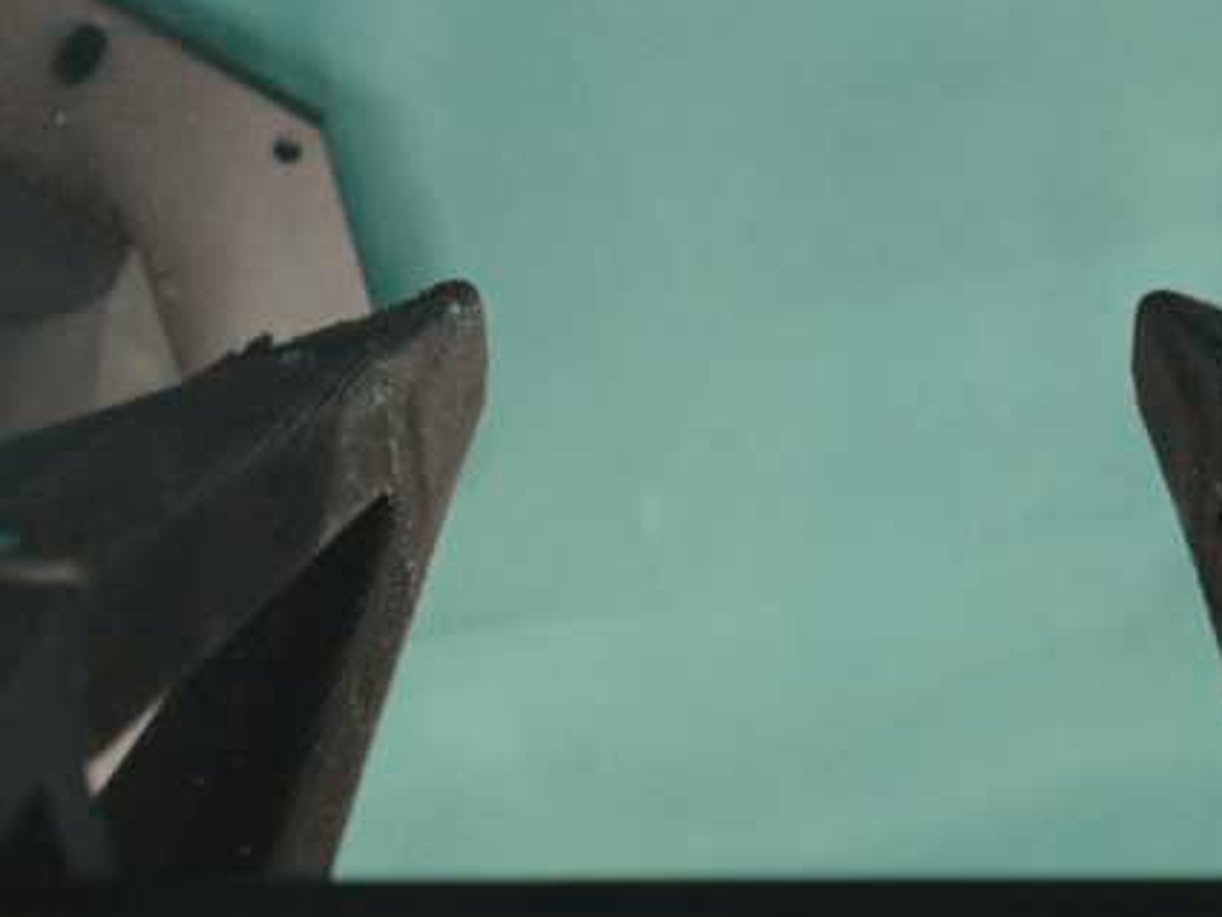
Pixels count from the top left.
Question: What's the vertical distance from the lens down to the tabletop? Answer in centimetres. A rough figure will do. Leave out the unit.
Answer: 35

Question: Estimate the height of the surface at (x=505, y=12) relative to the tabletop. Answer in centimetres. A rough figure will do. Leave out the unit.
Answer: 0

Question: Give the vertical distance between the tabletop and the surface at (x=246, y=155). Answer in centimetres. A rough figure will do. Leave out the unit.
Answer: 2

